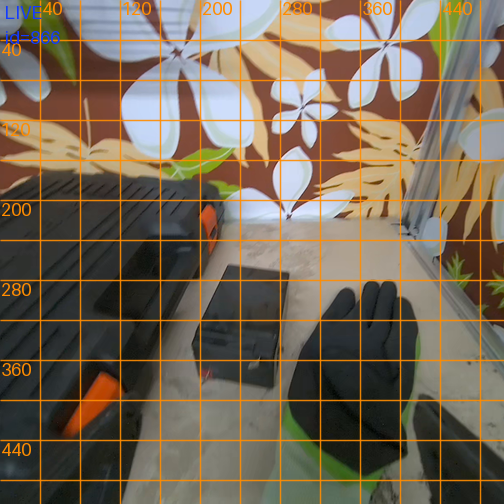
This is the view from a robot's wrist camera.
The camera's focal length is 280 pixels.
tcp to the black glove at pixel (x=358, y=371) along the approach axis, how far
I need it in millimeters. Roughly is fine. About 109 mm
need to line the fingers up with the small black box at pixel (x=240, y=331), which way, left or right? Left
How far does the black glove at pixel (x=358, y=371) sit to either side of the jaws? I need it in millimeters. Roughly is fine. 72 mm right
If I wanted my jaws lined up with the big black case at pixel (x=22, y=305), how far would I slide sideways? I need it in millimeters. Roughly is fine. 192 mm left
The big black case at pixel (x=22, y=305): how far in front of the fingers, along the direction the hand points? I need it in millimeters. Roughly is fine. About 113 mm
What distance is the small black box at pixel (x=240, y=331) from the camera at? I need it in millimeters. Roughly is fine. About 237 mm
